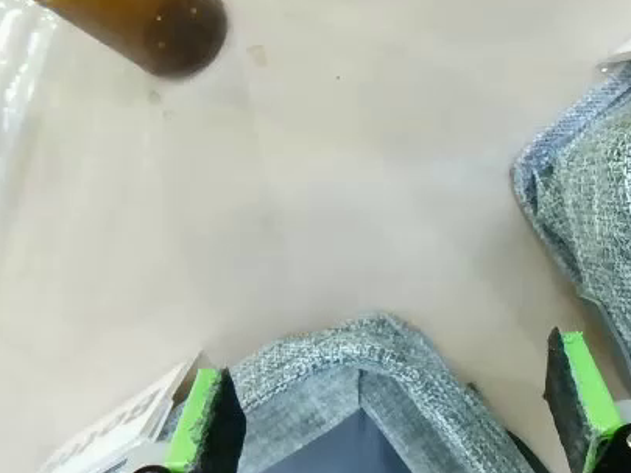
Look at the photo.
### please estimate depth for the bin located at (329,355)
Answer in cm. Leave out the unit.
17.8

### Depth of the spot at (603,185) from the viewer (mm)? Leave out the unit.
135

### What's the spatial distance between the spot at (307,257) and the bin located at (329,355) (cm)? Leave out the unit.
8.5

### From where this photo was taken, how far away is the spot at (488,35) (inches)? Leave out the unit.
9.6

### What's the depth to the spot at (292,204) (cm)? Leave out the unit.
26.1

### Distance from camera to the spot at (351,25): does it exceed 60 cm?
No

